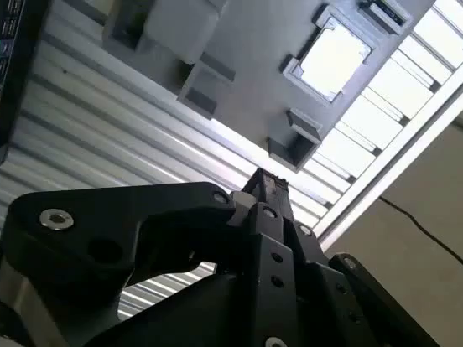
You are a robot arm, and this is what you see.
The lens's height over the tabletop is 321 millimetres.
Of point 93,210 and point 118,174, point 118,174 is lower.
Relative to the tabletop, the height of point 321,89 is 20 millimetres.
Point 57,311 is 277 millimetres above the tabletop.
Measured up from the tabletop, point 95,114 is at 0 millimetres.
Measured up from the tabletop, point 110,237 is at 264 millimetres.
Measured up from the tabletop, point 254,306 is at 273 millimetres.
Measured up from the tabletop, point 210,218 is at 238 millimetres.
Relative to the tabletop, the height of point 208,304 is 269 millimetres.
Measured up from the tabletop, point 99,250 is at 266 millimetres.
